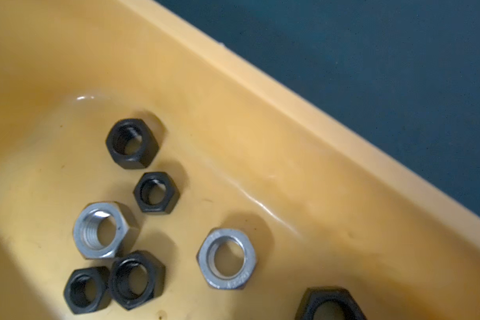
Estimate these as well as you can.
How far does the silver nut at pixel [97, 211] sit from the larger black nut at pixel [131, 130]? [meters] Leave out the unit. 0.040
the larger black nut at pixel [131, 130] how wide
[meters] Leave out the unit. 0.022
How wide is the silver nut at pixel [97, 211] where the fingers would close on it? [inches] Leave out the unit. 1.1
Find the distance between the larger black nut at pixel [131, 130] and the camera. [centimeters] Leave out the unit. 12.9
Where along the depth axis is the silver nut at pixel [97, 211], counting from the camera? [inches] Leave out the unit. 4.7
